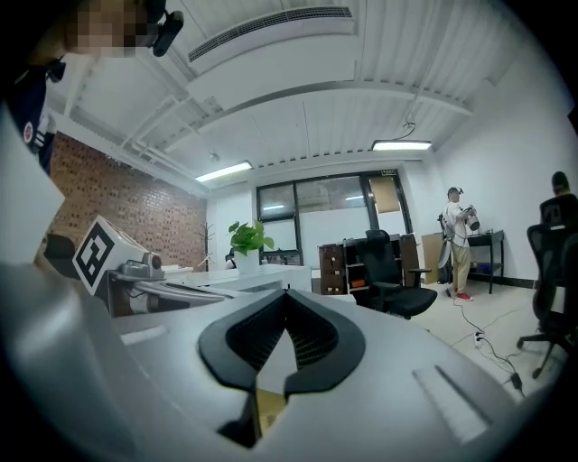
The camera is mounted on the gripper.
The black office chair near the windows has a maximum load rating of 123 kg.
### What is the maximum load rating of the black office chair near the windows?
123 kg

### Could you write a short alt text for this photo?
Fisheye view from a gripper in a bright office with a brick-patterned wall, a desk and black office chairs.

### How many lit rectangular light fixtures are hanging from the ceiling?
There are two lit rectangular light fixtures on the ceiling.

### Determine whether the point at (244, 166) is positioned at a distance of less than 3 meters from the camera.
Yes.

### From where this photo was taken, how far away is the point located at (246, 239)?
About 0.48 meters.

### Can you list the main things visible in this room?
In view are a black-tipped gripper, a leafy green plant, a white desk, black office chairs, a brick-patterned wall, windows, ceiling lights, cables on the floor and people.

